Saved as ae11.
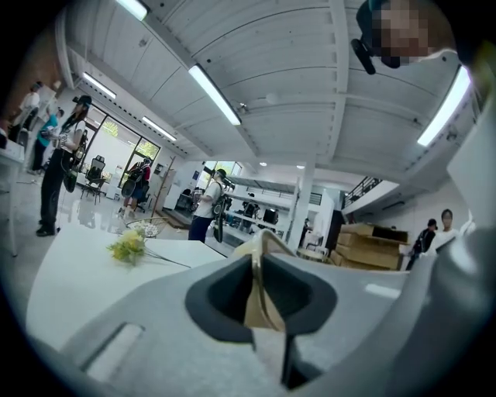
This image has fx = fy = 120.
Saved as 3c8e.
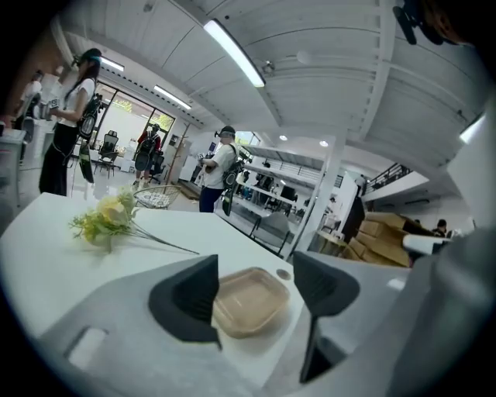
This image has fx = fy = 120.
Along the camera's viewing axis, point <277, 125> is 270cm out.
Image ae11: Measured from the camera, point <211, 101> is 184cm away.
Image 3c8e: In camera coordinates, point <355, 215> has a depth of 322cm.
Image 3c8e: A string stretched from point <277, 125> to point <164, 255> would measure 329cm.
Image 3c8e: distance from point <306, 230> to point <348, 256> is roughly 85cm
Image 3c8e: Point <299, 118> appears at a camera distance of 228cm.
